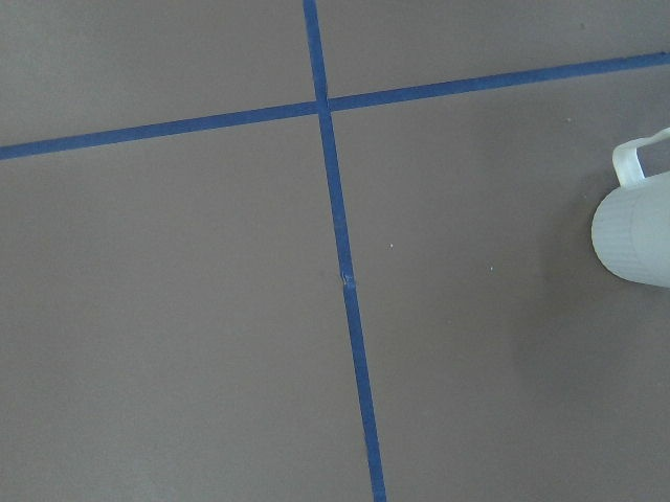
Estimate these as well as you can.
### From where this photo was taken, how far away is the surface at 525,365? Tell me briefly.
About 37.2 centimetres.

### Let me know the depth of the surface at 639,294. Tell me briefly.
Roughly 37.2 centimetres.

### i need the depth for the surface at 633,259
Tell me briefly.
It's about 32.8 centimetres away.

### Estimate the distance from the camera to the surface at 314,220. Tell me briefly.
The depth is 37.2 centimetres.

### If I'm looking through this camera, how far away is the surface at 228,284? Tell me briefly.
Its depth is about 37.3 centimetres.

